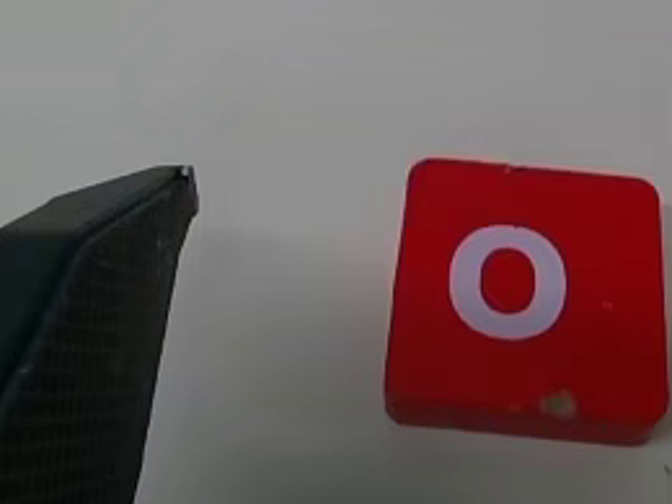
**What's the depth of the red block in this frame? Round it.**
Roughly 12 cm

**The red block: how wide? Round it.**
Roughly 3 cm

